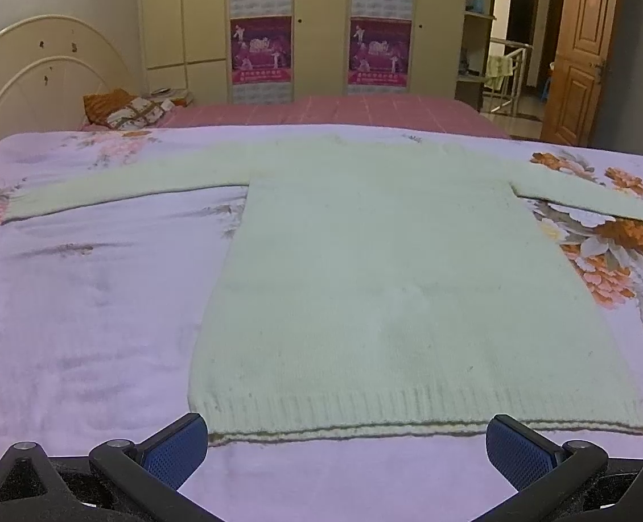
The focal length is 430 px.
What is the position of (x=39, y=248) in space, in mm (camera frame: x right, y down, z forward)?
(-350, -28, 446)

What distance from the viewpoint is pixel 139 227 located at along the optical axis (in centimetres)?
47.9

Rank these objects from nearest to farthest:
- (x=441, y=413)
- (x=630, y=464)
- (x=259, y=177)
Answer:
(x=630, y=464)
(x=441, y=413)
(x=259, y=177)

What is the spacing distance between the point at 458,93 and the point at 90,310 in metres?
3.149

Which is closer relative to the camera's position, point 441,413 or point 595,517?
point 595,517

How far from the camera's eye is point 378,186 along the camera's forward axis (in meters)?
0.568

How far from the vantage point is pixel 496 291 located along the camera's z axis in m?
0.380

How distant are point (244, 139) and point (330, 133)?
0.152 m

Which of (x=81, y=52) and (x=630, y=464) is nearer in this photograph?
(x=630, y=464)

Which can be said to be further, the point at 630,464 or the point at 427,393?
the point at 427,393

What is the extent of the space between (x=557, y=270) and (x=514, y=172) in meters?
0.280

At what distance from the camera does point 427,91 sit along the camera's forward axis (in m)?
2.706

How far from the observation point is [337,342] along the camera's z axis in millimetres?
326

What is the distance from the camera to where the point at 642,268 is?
16.70 inches

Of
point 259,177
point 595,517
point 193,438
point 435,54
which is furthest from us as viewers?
point 435,54

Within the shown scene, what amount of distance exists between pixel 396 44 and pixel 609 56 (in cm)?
153.8

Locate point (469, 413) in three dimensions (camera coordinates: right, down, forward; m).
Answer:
(0.101, 0.103, 0.265)

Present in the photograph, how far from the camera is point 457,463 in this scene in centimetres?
23.5

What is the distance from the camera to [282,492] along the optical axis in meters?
0.223

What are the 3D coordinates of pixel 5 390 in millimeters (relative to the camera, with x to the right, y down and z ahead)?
(-267, 95, 270)

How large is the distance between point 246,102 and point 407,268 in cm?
263.4

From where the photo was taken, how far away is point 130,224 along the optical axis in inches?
19.19

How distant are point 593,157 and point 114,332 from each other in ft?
2.964
